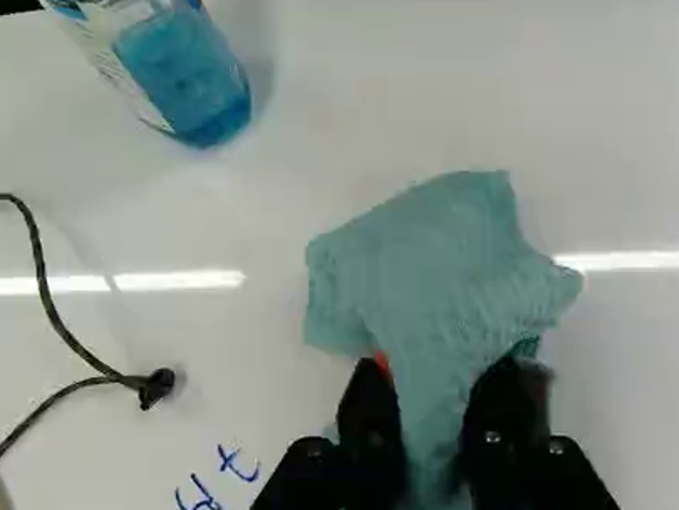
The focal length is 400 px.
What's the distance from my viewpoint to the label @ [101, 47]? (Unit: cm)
22.9 centimeters
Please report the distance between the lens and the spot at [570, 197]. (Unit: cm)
22.3 centimeters
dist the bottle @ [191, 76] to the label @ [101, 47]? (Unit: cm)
4.1 centimeters
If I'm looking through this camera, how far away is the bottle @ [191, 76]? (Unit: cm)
25.2 centimeters
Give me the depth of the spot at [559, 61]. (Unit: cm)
26.5 centimeters
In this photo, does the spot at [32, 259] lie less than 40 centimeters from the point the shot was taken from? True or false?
True
